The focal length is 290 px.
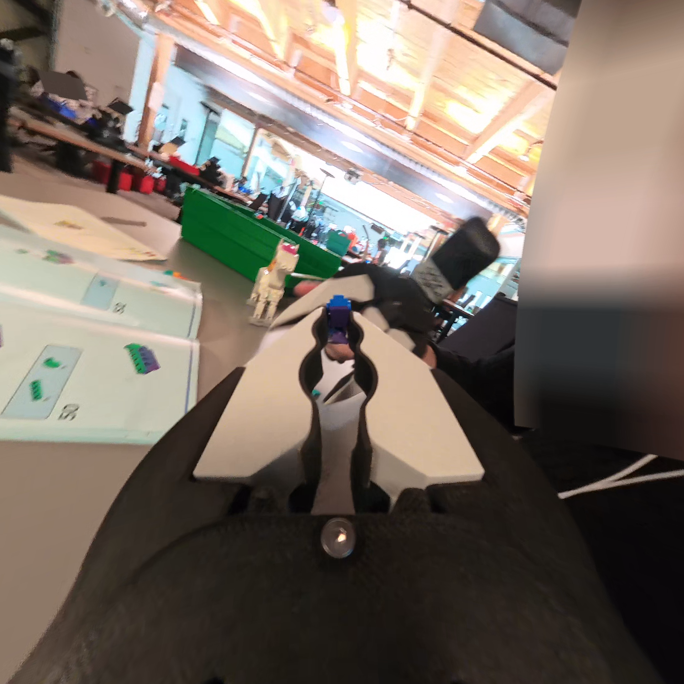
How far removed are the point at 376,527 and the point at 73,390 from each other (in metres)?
0.195

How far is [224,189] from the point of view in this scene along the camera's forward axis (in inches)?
157.00

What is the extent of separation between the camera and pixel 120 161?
2726 millimetres

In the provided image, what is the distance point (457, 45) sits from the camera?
3.332m

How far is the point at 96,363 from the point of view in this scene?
184 millimetres

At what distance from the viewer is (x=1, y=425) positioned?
0.446 ft

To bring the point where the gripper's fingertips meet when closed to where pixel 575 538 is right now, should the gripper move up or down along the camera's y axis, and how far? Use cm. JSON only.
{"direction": "down", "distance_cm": 5.2}

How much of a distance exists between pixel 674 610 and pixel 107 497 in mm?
283

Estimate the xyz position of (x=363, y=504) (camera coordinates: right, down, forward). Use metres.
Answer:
(0.014, 0.108, 0.190)

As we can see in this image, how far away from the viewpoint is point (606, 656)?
39 mm

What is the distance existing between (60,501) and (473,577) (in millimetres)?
164

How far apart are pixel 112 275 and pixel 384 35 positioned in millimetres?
5383

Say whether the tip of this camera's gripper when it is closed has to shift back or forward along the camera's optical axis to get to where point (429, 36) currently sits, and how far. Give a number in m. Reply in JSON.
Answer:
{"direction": "forward", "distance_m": 3.279}

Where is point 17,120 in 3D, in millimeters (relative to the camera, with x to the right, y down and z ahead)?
(-1959, -1337, 1733)

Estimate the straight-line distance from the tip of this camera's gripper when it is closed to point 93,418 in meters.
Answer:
0.148

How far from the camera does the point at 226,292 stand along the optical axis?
17.09 inches

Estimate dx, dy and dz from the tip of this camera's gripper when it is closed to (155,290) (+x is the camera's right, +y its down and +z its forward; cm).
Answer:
(-18.0, -3.4, 12.5)

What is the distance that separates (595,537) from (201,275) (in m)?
0.522

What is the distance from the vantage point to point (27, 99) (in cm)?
261.2

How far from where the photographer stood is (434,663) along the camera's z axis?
3.8 centimetres

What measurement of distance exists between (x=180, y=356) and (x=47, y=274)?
0.125m

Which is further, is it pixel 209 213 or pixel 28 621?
pixel 209 213

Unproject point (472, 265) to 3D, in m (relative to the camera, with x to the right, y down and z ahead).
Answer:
(0.105, -0.062, 0.230)

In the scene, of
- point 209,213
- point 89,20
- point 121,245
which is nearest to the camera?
point 121,245

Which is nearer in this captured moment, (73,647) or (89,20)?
(73,647)

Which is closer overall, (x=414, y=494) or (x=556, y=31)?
(x=414, y=494)

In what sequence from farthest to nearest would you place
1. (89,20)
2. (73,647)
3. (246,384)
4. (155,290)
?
1. (89,20)
2. (155,290)
3. (246,384)
4. (73,647)
